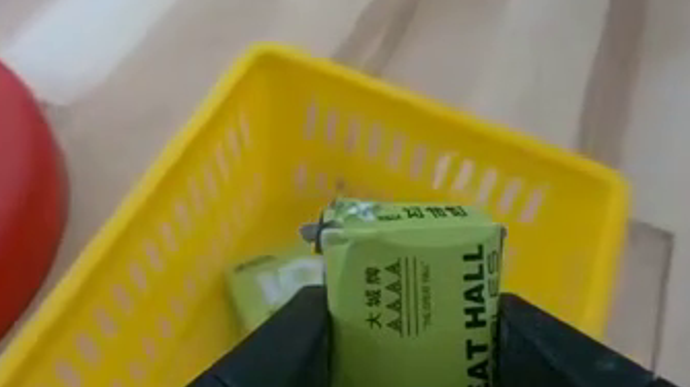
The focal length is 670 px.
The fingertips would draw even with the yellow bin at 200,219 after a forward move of 0.08 metres.
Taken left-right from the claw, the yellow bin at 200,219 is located 0.05 metres to the left.
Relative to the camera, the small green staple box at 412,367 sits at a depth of 0.10 metres.
